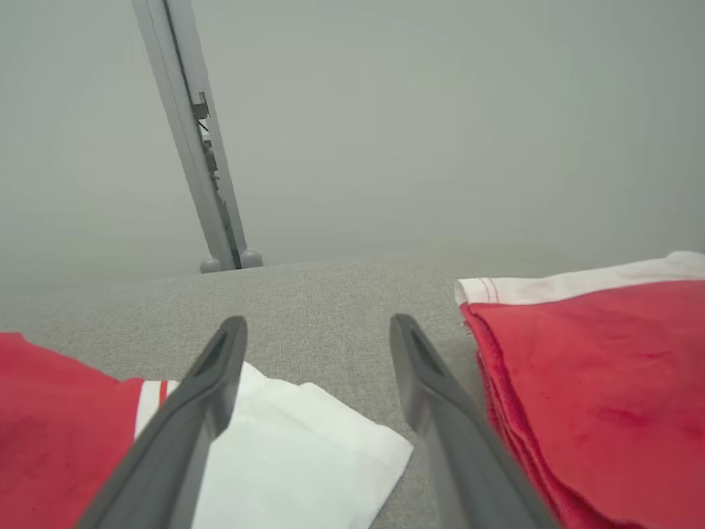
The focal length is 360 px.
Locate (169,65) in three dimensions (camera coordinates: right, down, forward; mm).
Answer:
(-257, -280, 501)

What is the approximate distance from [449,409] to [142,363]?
22.6cm

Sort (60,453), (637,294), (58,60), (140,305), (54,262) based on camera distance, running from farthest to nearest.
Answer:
(54,262) > (58,60) > (140,305) > (637,294) > (60,453)

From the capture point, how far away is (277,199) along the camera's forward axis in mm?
614

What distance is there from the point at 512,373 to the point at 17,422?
211 mm

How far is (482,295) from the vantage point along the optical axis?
0.196 metres

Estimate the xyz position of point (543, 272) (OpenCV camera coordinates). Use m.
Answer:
(0.157, 0.007, 0.318)

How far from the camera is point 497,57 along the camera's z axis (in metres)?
0.560

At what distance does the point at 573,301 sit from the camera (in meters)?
0.192

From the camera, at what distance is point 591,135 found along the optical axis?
0.633m

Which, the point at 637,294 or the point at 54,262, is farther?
the point at 54,262

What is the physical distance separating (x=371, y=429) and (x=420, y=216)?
52.0 cm

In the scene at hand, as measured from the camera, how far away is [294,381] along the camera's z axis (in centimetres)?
21.2

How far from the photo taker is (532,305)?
0.638 ft

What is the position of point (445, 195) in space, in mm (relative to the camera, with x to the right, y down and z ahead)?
(156, -116, 651)

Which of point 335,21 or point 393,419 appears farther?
point 335,21

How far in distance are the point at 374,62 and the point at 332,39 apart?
66mm

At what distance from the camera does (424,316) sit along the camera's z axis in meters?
0.268

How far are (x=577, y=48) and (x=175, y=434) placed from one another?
707 mm

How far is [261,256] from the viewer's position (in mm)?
660

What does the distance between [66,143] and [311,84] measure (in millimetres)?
381

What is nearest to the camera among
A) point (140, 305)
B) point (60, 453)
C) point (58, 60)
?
point (60, 453)

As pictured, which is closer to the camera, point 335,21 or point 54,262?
point 335,21
